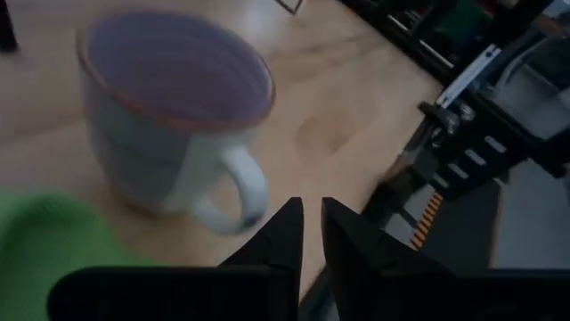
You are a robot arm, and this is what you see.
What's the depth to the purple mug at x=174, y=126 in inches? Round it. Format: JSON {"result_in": 4}
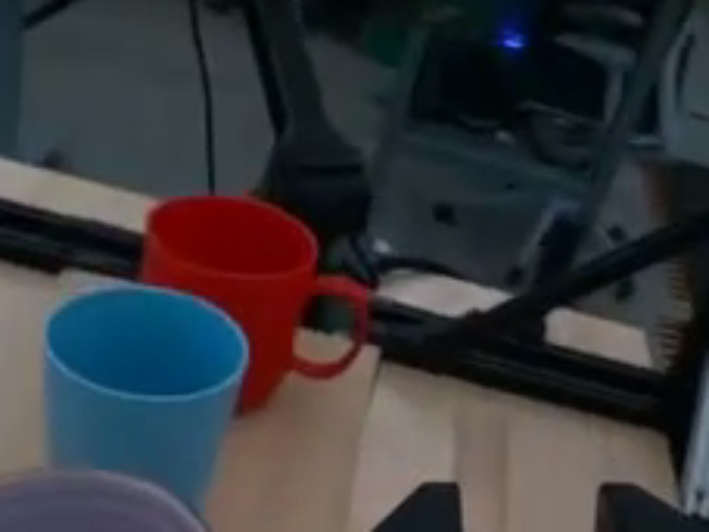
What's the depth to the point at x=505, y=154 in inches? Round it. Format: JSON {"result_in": 121}
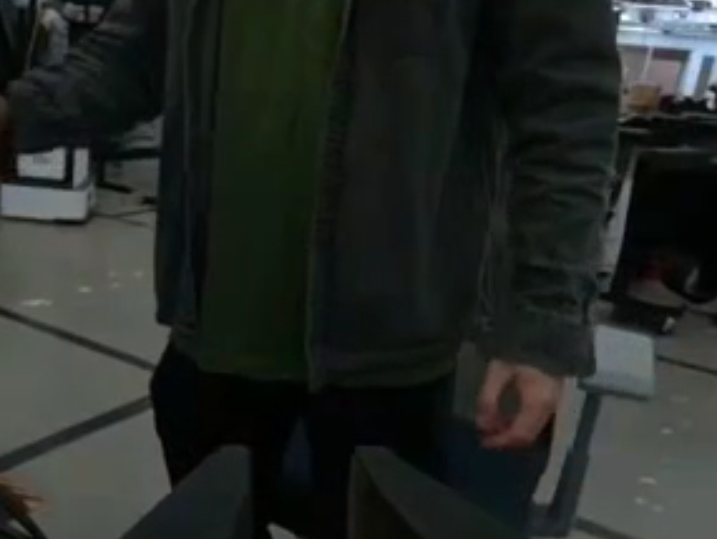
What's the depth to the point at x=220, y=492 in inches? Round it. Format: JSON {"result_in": 3}
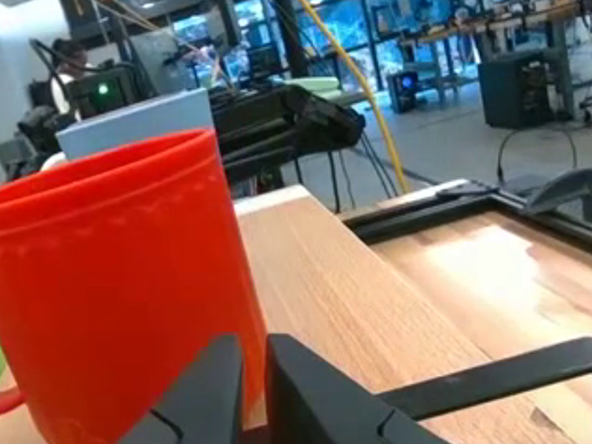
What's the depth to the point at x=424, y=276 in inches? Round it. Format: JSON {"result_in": 27}
